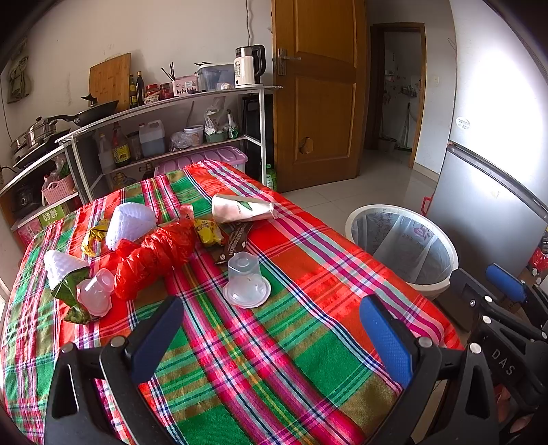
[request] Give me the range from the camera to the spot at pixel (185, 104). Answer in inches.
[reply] 43.7 in.
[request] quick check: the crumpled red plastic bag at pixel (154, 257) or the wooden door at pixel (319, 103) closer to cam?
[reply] The crumpled red plastic bag.
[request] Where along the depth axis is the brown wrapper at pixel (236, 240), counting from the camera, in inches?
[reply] 10.2 in.
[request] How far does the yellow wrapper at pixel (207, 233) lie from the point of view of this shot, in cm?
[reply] 23.8 cm.
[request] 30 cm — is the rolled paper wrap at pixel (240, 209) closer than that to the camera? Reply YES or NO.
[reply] YES.
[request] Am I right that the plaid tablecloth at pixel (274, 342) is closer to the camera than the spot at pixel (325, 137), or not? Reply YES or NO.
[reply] YES.
